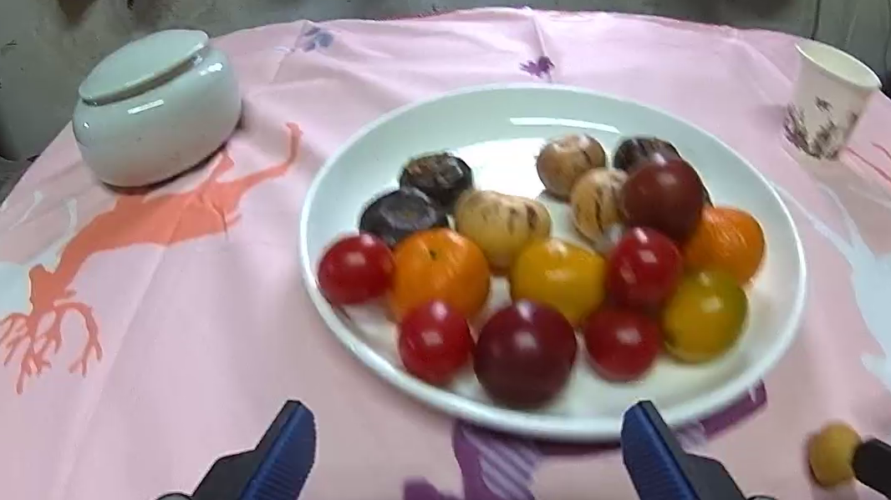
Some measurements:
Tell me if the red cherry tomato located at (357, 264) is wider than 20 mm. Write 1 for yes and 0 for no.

1

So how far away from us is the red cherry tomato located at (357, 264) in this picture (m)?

Roughly 0.197 m from the viewpoint.

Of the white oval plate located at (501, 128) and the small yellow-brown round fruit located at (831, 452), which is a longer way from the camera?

Probably the white oval plate.

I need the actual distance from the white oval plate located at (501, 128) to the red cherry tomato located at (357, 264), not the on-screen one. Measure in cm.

About 17.3 cm, straight-line.

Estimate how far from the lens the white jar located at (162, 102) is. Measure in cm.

About 28.8 cm from the camera.

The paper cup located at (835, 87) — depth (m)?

Maybe 0.274 m.

